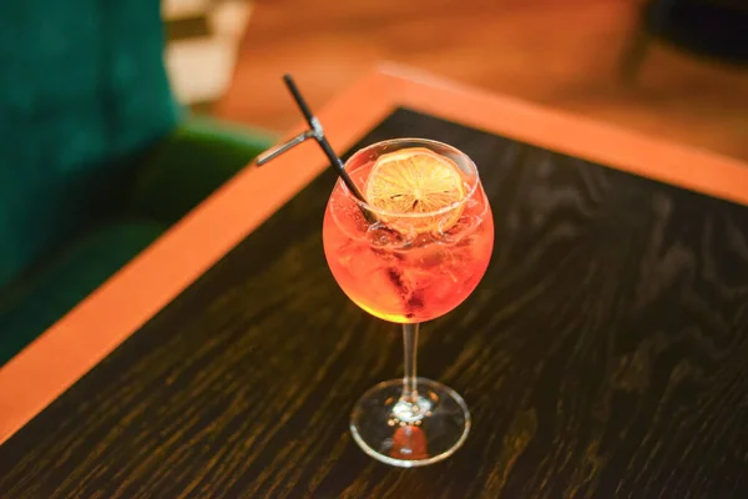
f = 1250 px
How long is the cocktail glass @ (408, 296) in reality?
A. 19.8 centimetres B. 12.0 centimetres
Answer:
A
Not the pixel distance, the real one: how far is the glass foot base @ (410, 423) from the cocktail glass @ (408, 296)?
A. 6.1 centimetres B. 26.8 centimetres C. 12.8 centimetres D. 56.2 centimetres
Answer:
C
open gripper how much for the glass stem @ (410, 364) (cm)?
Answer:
0.8 centimetres.
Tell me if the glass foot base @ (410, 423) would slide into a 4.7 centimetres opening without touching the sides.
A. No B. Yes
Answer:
A
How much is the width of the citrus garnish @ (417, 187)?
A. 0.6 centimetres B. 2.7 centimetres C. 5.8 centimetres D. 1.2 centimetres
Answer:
C
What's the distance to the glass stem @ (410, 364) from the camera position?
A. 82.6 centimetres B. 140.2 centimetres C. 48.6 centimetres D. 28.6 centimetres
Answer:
A
